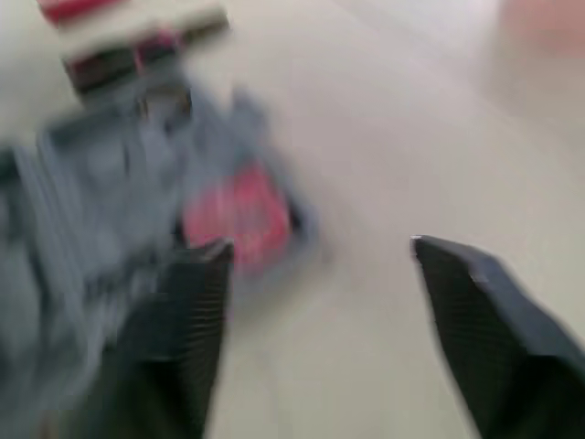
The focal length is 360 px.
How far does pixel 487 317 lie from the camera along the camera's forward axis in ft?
0.215

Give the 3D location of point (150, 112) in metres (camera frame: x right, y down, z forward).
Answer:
(-0.117, -0.086, 0.284)

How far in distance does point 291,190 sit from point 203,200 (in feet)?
0.183

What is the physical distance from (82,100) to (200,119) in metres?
0.125

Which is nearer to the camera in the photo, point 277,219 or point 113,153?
point 277,219

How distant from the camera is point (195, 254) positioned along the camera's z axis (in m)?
0.083

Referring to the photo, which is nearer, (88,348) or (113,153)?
(88,348)

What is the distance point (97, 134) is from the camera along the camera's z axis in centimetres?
27.6

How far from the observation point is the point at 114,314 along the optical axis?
189 mm

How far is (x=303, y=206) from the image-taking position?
0.219m

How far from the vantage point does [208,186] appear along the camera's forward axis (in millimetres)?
237

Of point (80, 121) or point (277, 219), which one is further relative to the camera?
point (80, 121)

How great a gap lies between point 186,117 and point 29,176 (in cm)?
11.5

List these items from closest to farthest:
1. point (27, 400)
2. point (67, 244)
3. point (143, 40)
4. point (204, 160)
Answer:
point (27, 400) < point (67, 244) < point (204, 160) < point (143, 40)

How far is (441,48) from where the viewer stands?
314mm

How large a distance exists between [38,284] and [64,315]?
3.2 centimetres

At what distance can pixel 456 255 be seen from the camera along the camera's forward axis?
7.8 centimetres

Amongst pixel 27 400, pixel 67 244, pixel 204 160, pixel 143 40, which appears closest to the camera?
pixel 27 400

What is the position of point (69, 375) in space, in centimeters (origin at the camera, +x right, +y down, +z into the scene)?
(-10.9, 7.4, 17.0)

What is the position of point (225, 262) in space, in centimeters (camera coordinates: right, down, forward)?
(-1.8, 1.1, 9.1)

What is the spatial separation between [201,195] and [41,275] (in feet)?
0.338

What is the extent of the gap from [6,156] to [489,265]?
0.311 m

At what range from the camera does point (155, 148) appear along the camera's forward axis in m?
0.263
